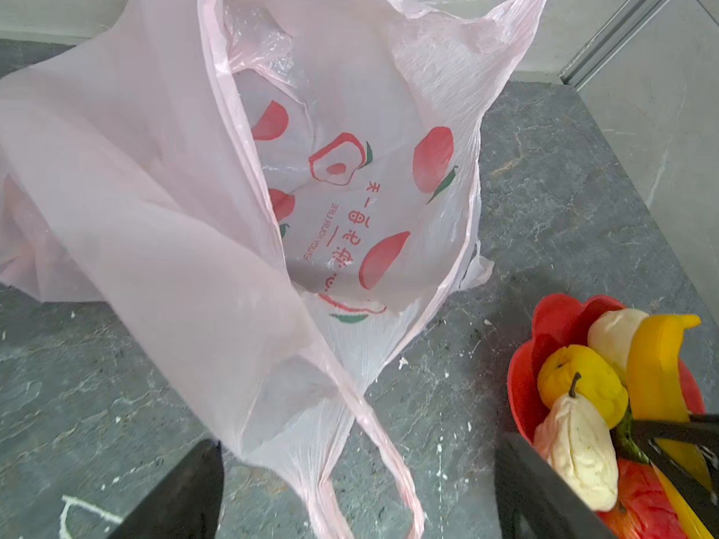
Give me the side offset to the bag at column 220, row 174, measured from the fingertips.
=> The off-center distance of the bag at column 220, row 174 from the gripper centerline is 3.2 in to the left.
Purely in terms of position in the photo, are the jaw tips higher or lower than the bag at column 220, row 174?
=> The jaw tips are lower in the photo.
